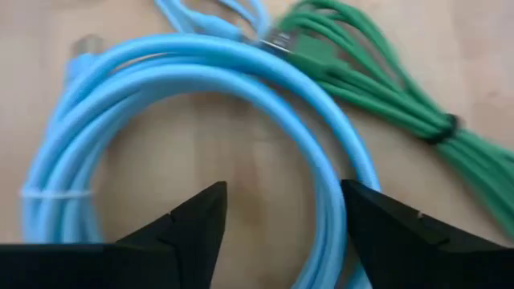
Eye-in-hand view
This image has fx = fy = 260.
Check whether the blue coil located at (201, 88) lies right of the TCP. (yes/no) no
